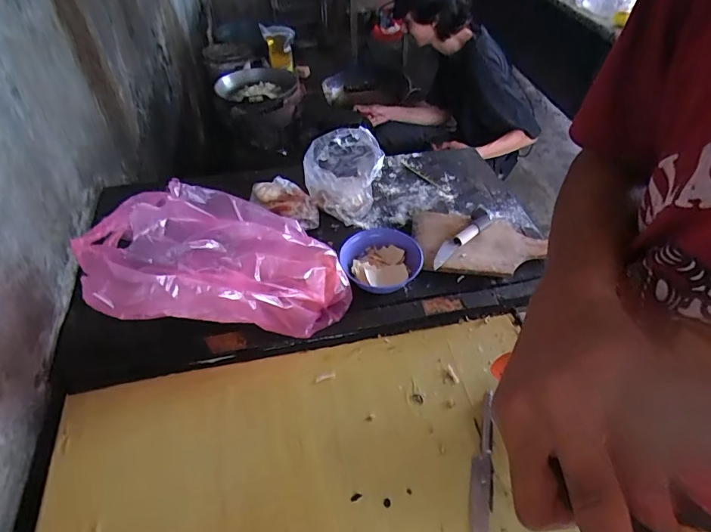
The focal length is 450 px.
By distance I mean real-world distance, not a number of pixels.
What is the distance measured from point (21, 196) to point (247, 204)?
35.3 centimetres

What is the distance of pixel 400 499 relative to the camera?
1.951 feet

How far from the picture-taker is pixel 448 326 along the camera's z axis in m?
0.781

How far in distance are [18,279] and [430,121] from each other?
1.690m

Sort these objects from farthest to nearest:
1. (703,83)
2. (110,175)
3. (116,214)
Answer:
(110,175), (116,214), (703,83)

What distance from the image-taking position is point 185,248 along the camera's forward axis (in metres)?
0.592

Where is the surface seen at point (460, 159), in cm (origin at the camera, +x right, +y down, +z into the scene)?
(25.6, -26.2, 110.6)

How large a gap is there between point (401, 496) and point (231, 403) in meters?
0.279

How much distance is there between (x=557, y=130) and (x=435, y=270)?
85.37 inches

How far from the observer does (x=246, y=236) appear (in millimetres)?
655

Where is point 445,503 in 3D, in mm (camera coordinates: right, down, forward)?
(118, 312, 593)

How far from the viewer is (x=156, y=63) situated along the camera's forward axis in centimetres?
180.8

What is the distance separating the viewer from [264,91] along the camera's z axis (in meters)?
1.537

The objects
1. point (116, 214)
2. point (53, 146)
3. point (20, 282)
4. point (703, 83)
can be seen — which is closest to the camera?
point (703, 83)

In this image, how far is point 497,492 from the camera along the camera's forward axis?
59.8cm

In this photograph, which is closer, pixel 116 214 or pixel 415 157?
pixel 116 214

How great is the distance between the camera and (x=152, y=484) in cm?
59.6

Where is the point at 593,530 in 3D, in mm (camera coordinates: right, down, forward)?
(95, 106, 180)

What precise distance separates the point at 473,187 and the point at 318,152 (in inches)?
14.59

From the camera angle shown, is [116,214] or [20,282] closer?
[116,214]

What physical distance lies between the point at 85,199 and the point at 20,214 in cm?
26.1

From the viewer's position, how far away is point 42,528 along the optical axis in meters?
0.573

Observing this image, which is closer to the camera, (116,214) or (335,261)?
(116,214)
